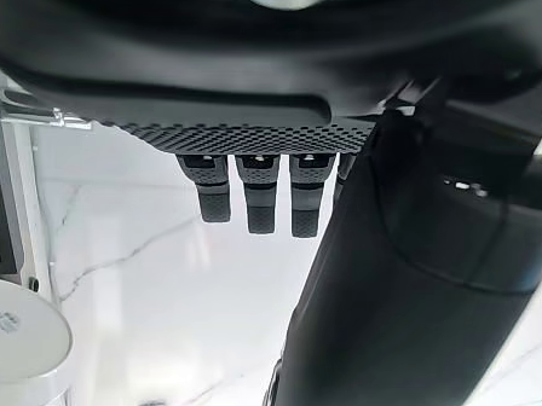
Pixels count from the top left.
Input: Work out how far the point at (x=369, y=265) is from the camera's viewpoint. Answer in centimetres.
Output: Looking through the camera, the point at (x=369, y=265) is about 6.1 cm away.
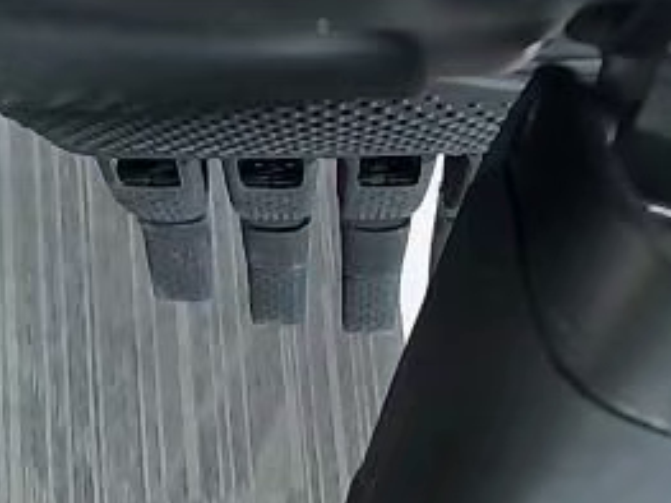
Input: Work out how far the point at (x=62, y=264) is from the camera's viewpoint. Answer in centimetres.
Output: Looking through the camera, the point at (x=62, y=264) is about 61.4 cm away.
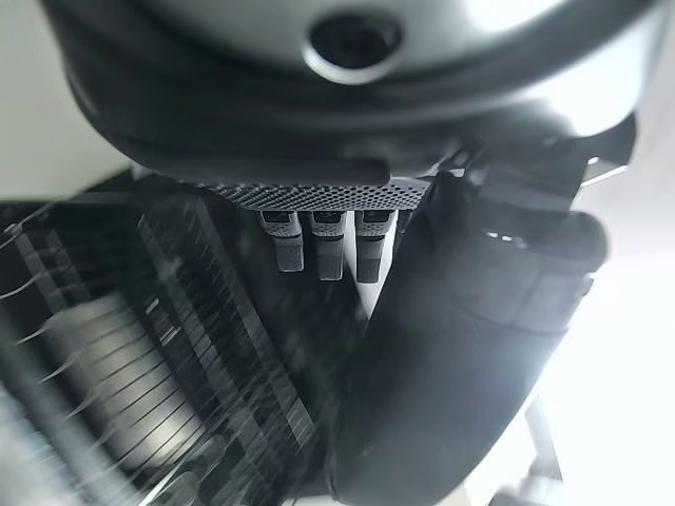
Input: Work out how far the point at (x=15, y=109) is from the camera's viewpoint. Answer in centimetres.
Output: Looking through the camera, the point at (x=15, y=109) is about 43.0 cm away.
